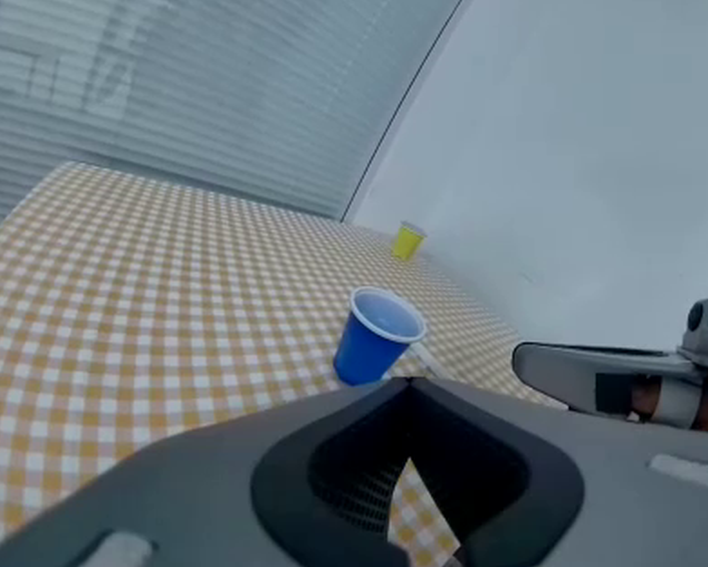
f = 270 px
Which is the more faraway one, point 515,377 or the cup at 370,339?
Answer: Point 515,377
Looking at this photo, what's the depth of point 312,437? [centimetres]
Answer: Approximately 7.0 cm
Between point 178,86 and point 248,191, which is nearer the lens?
Answer: Point 178,86
What distance is point 516,218 from the camera at? [centimetres]
Answer: Approximately 60.3 cm
I want the one farther from the camera, point 299,227 or point 469,288.
Answer: Point 469,288
Q: distance between the cup at 370,339 and point 178,86? [centimetres]
Answer: Approximately 53.0 cm
How far does point 312,437 sit from point 248,191? [centimetres]
Answer: Approximately 59.1 cm
